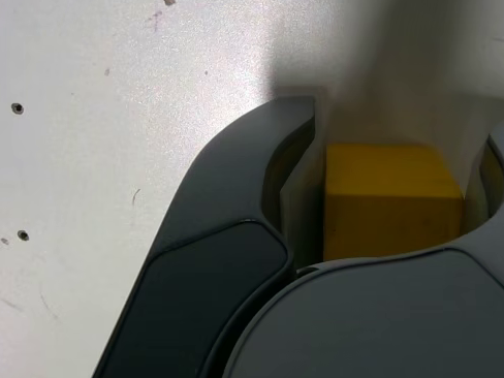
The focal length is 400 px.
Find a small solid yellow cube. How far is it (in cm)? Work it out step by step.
Location: (391, 198)
Edge pixels: (324, 201), (462, 203)
Apparent size = sqrt((462 - 324)**2 + (203 - 201)**2) = 138 px
Real size ~ 3.9 cm
Depth = focal length * real size / apparent size = 400 * 3.9 / 138 = 11.3 cm
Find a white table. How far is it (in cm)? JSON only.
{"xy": [135, 58], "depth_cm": 14.3}
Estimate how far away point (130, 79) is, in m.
0.145
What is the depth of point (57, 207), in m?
0.167
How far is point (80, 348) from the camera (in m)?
0.197
